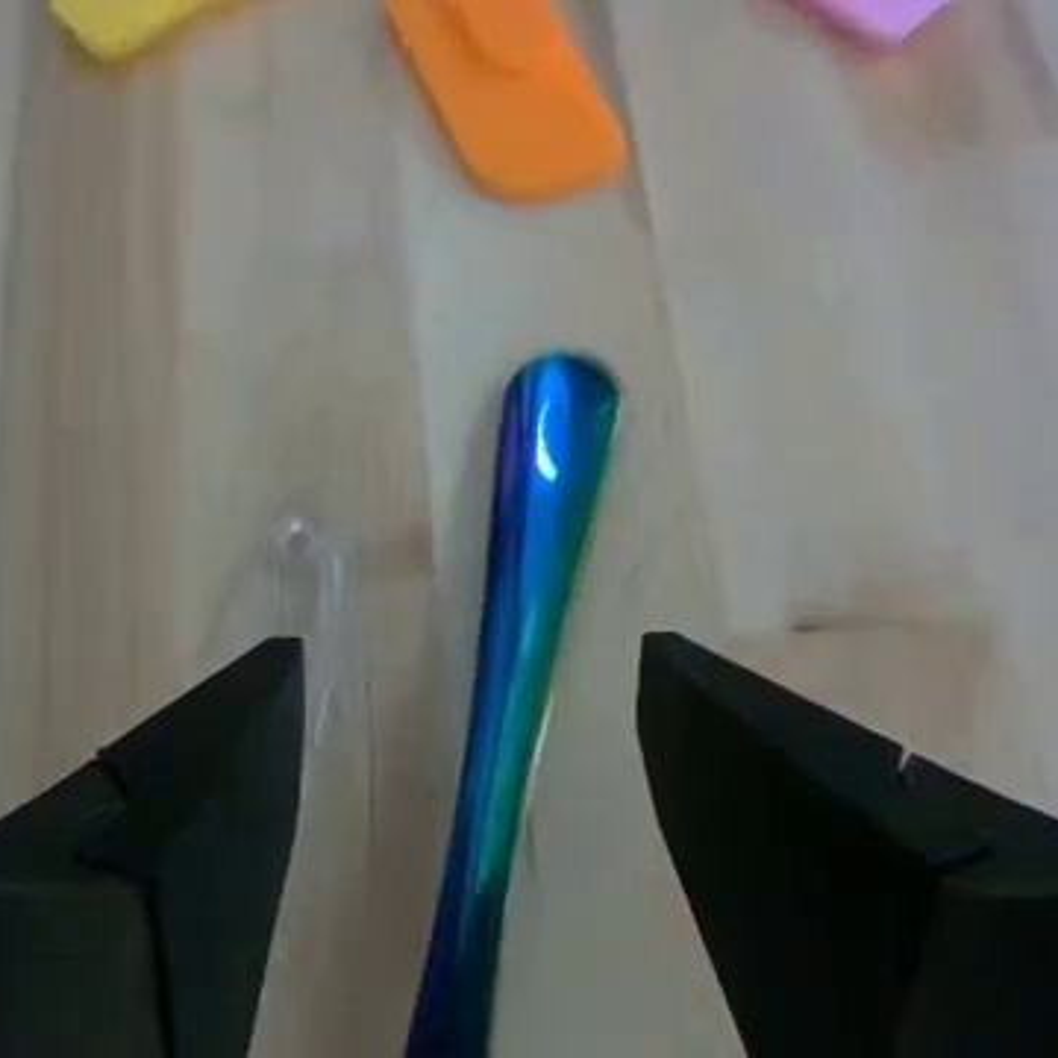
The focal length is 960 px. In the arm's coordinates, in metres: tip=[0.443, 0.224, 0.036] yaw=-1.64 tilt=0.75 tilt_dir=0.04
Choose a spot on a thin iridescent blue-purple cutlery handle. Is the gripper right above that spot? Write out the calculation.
Thin iridescent blue-purple cutlery handle: at (533, 589)
Spot straight below the gripper: (496, 748)
Offset right in the picture ~ 0.006 m
Offset up in the picture ~ 0.024 m
Picture right, in the arm's axes = (cos(yaw), sin(yaw)) = (cos(-1.64), sin(-1.64)) = (-0.069, -0.998)
Picture up, in the arm's axes = (-sin(yaw), cos(yaw)) = (0.998, -0.069)
Move = offset right * picture right + offset up * picture up = 0.006 * (-0.069, -0.998) + 0.024 * (0.998, -0.069) = (0.024, -0.008) m
Target = tip + move = (0.443, 0.224) + (0.024, -0.008) = (0.467, 0.216) m
Length of the move = sqrt(0.024**2 + (-0.008)**2) = 0.025 m
Lined up (within 0.02 m)? 0.025 >= 0.02, so no
